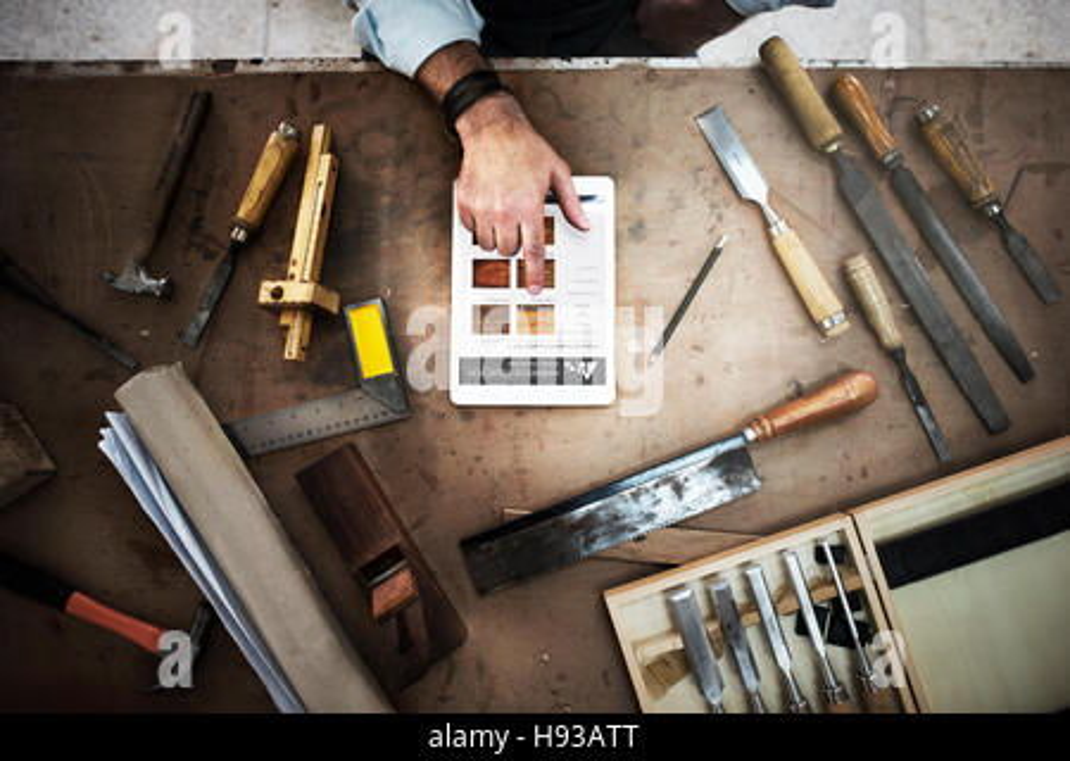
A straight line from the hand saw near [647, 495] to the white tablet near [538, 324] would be 20.5 cm long.
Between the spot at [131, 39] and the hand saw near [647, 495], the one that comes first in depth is the hand saw near [647, 495].
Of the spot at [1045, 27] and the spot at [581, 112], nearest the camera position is the spot at [581, 112].
